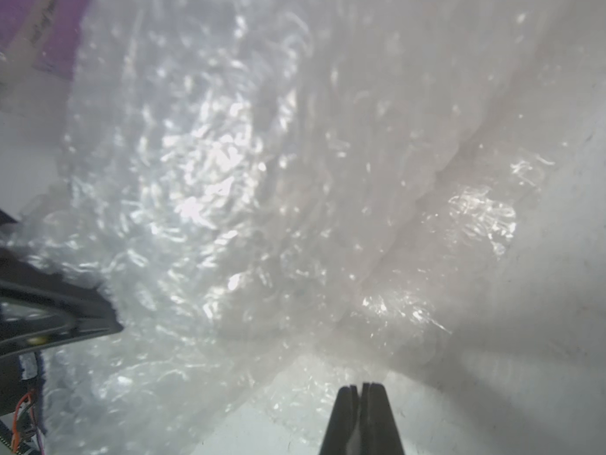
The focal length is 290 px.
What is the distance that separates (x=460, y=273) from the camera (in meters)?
0.096

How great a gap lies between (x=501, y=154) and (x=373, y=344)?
0.258 ft

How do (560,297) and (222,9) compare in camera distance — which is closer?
(222,9)

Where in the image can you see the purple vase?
(19, 5)

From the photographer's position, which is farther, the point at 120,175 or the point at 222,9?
the point at 120,175

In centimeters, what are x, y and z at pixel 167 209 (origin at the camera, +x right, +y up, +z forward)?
(-3.2, 0.4, 7.4)

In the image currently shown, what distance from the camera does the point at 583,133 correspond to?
3.00 inches

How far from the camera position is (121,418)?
0.117 metres

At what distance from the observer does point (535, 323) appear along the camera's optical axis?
0.083m

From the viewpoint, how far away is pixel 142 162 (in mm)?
73

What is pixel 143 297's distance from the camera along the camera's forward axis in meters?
0.094

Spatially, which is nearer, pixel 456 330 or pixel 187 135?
pixel 187 135

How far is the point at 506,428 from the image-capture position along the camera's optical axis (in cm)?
8.7

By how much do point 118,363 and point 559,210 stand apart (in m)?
0.156

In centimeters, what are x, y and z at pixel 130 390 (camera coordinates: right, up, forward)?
(-6.2, -5.6, 11.4)

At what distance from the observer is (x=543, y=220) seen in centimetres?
8.2

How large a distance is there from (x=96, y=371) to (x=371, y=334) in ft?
0.342

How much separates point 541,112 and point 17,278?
0.168 meters
